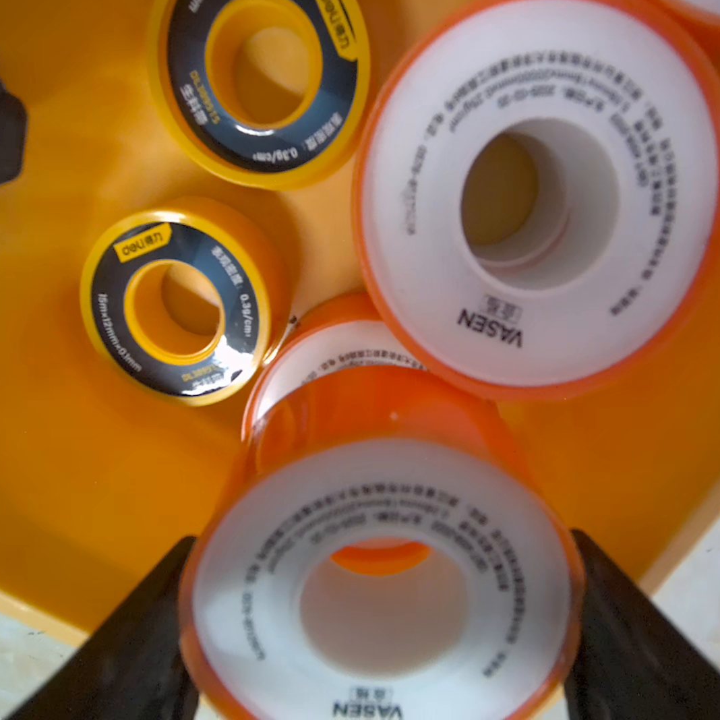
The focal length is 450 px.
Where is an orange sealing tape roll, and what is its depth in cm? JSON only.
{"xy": [563, 69], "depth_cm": 8.3}
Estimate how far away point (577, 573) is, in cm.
7.7
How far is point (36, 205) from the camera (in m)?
0.12
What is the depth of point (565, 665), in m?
0.08
